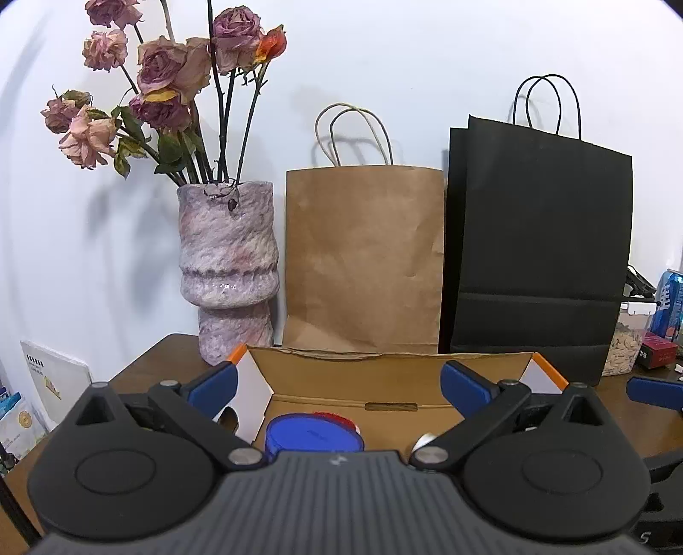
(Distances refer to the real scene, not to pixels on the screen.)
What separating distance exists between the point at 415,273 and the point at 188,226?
272 millimetres

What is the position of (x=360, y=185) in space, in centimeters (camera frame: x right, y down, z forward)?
(2.5, -12.0, 37.1)

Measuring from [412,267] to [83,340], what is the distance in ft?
2.45

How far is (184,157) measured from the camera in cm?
32.8

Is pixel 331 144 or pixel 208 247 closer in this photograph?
pixel 208 247

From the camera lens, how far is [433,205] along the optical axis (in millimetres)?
362

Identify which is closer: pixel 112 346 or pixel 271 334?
pixel 271 334

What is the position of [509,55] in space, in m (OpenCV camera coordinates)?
(0.257, -0.346, 0.336)

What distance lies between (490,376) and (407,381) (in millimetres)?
95

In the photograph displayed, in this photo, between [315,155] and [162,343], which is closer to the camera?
[315,155]

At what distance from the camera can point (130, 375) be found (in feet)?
1.15

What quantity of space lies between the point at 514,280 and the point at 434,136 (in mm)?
221

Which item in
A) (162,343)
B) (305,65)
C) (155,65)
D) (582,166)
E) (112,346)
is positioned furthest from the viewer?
(112,346)

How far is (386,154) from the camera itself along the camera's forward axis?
407mm

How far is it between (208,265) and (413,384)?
26.3 cm

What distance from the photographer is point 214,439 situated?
6.4cm

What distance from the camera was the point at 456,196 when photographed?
0.36m

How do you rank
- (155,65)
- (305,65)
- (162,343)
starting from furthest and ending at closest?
(162,343) → (305,65) → (155,65)

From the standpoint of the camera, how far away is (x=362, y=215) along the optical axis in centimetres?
37.5

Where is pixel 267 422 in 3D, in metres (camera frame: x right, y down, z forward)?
(-0.074, 0.140, 0.297)

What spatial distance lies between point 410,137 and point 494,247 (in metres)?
0.19

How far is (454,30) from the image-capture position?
0.34 meters

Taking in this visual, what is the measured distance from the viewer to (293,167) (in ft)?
1.40
